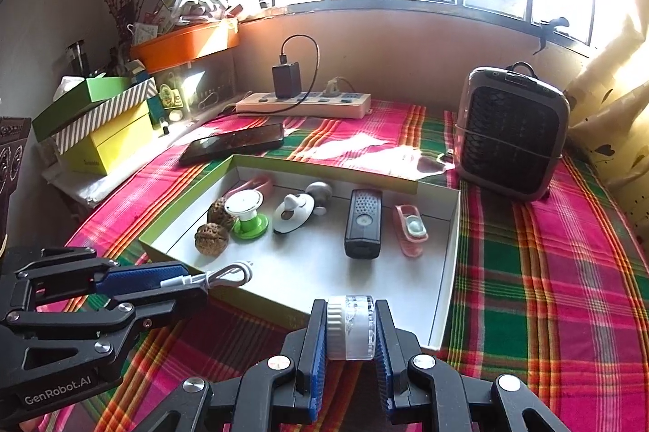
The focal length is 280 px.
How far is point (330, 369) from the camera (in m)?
0.157
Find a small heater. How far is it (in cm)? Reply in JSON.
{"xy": [511, 133], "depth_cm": 22.5}
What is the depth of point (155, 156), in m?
0.395
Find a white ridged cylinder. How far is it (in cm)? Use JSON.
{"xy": [350, 327], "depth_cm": 9.8}
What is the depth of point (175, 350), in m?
0.161
